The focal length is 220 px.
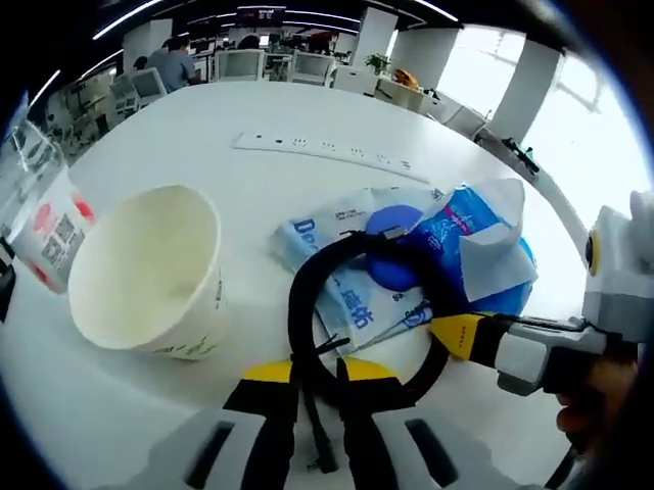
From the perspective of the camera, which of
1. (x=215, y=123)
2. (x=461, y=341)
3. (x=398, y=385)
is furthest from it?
(x=215, y=123)

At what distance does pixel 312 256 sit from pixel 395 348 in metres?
0.09

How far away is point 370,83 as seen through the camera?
2276mm

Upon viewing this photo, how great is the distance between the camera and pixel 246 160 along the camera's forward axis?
0.816 feet

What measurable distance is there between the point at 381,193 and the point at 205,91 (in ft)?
2.41

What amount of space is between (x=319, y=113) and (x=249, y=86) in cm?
38.6

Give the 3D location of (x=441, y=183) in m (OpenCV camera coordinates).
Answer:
(0.209, -0.135, 0.328)

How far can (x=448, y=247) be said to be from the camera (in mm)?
148

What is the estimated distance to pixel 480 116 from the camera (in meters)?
1.58

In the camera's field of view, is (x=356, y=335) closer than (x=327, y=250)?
Yes

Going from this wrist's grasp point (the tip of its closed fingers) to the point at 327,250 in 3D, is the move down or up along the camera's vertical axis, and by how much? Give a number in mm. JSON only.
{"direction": "up", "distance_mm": 56}

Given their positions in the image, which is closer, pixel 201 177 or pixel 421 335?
pixel 421 335

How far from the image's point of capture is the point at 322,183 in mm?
245

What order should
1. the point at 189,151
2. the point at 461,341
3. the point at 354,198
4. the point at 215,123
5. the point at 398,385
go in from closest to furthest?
the point at 398,385 → the point at 461,341 → the point at 354,198 → the point at 189,151 → the point at 215,123

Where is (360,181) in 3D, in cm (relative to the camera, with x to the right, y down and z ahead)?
(4.6, -10.1, 26.5)

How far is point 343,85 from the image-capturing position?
7.524 ft

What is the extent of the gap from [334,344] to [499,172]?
0.89 meters

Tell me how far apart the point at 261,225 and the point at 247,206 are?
1.15 inches

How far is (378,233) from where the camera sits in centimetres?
17.7

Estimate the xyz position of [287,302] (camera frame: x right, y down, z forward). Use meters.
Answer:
(-0.027, 0.032, 0.155)

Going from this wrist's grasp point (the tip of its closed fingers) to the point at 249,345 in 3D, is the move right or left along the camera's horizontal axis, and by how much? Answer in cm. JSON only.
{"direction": "left", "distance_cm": 4.8}

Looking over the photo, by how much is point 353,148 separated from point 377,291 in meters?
0.26

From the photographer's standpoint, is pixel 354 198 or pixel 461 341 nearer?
pixel 461 341

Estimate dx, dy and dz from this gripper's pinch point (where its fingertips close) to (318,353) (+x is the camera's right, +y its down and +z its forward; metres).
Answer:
(-0.001, 0.009, 0.003)

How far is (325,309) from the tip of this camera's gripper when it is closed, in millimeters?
25

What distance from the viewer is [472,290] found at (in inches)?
5.37

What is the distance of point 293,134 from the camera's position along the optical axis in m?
0.31
